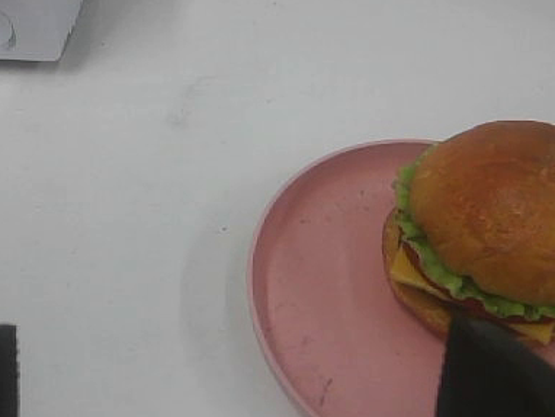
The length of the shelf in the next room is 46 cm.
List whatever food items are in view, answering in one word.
Burger
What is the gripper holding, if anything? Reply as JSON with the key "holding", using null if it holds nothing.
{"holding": null}
How far into the scene is pixel (517, 16), counting from the camera? Give it in metres. Number only.
0.604
Using depth, how far is the burger at (513, 221) from the pink plate at (331, 317)? Give it in metres. Number only.
0.115
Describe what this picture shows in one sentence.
A burger with lettuce and cheese sits on a pink plate on a white surface, with dark gripper fingers at the lower edges and part of a grey object at the top left.
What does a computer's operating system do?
Manages hardware and runs programs
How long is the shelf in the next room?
The shelf in the next room is 46 cm long.
